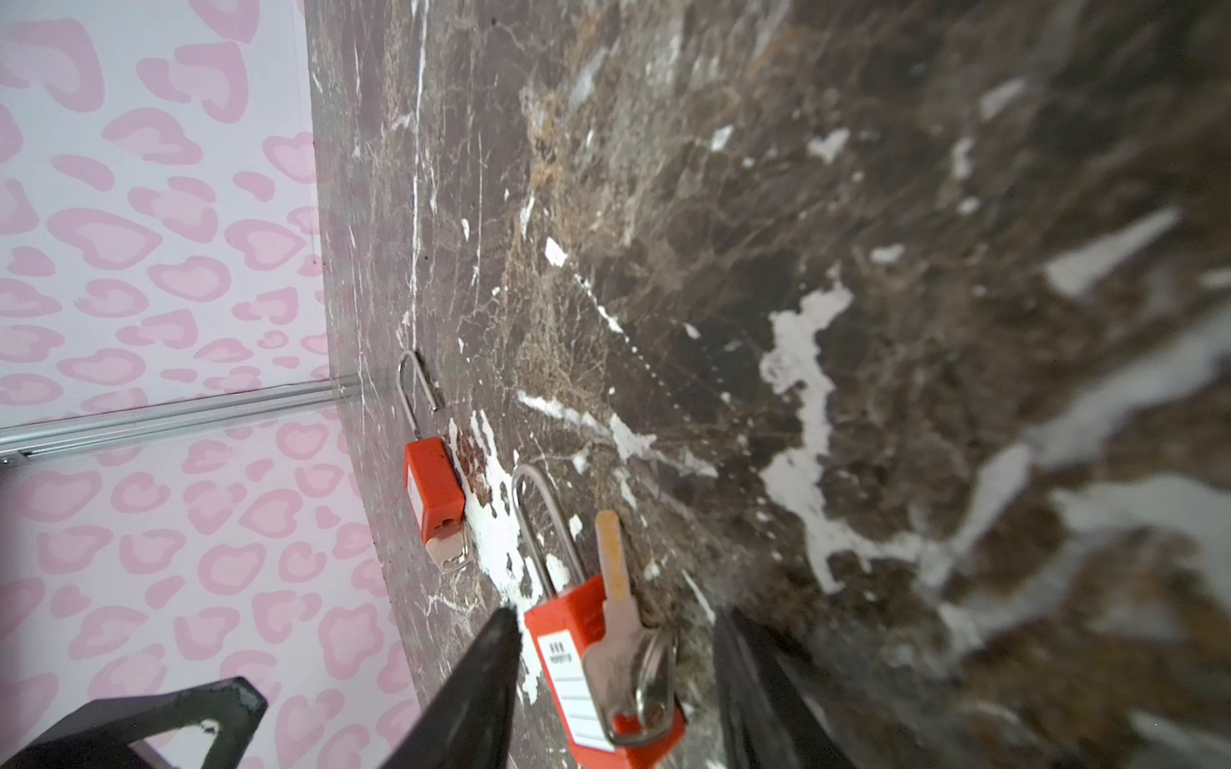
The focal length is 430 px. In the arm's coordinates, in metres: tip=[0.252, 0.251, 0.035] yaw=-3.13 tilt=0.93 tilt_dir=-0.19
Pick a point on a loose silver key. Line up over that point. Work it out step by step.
Loose silver key: pixel (616, 600)
Spot straight below the gripper: (687, 579)
Offset right in the image ≈ -0.017 m
Offset up in the image ≈ -0.013 m
Image right, in the arm's axes = (cos(yaw), sin(yaw)) = (cos(-3.13), sin(-3.13)) = (-1.000, -0.012)
Image up, in the arm's axes = (-sin(yaw), cos(yaw)) = (0.012, -1.000)
Move = offset right × image right + offset up × image up = -0.017 × (-1.000, -0.012) + (-0.013) × (0.012, -1.000) = (0.017, 0.013) m
Goal = tip + move = (0.252, 0.251) + (0.017, 0.013) = (0.269, 0.264) m
Length of the move = √(0.017² + 0.013²) = 0.021 m
Already lined up (within 0.02 m)? 0.021 ≥ 0.02, so no
